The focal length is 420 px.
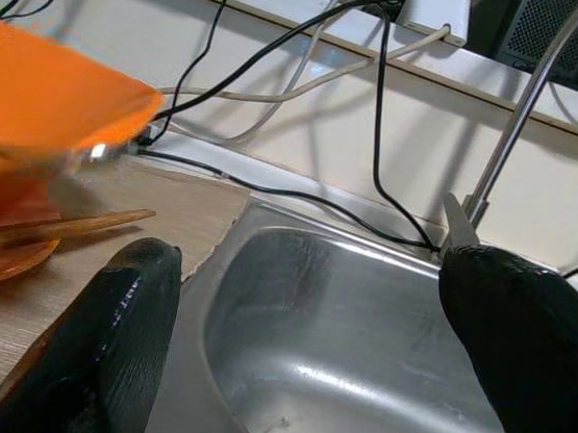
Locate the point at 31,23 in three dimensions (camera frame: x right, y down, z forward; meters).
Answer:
(-0.317, -0.238, 0.516)

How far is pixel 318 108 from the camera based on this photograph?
530 mm

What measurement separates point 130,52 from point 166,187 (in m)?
0.229

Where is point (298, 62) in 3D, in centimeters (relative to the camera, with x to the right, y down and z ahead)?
(1.2, -18.9, 52.1)

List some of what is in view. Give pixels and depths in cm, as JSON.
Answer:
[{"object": "steel basin", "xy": [344, 344], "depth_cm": 47.8}]

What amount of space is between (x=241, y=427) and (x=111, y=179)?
0.930 ft

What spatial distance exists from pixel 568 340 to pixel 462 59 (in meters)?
0.482

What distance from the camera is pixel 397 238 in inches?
21.07

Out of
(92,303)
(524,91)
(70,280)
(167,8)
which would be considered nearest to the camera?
(92,303)

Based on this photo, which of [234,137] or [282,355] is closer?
[282,355]

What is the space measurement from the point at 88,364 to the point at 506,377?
0.235ft

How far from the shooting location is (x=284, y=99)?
0.451 meters

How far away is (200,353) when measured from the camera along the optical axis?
169 mm

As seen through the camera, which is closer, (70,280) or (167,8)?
(70,280)

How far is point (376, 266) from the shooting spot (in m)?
0.463

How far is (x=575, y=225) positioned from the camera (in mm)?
544

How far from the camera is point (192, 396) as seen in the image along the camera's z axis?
0.472 feet

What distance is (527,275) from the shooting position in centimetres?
7.6
